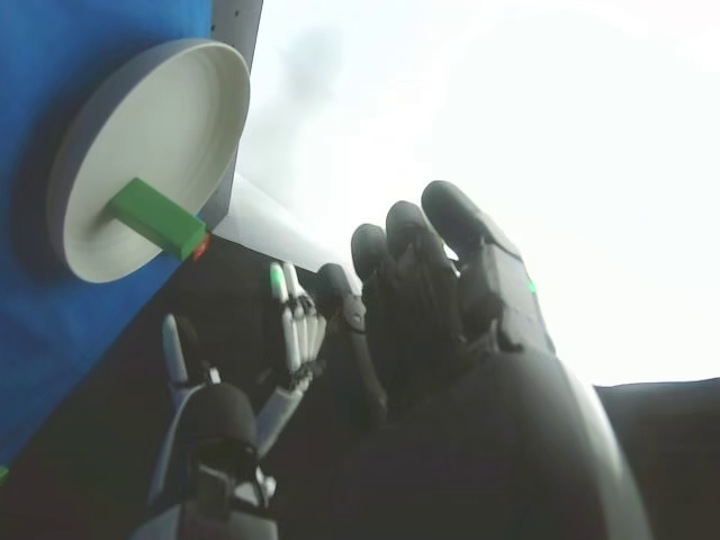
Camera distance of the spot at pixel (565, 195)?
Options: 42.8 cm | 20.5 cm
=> 42.8 cm
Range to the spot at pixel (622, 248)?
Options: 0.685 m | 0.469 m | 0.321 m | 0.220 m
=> 0.469 m
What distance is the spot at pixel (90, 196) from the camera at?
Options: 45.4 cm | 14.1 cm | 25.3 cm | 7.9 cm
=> 25.3 cm
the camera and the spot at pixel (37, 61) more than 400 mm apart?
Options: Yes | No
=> No
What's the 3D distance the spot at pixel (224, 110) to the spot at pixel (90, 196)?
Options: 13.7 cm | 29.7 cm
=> 13.7 cm
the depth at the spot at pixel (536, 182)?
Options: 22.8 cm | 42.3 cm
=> 42.3 cm
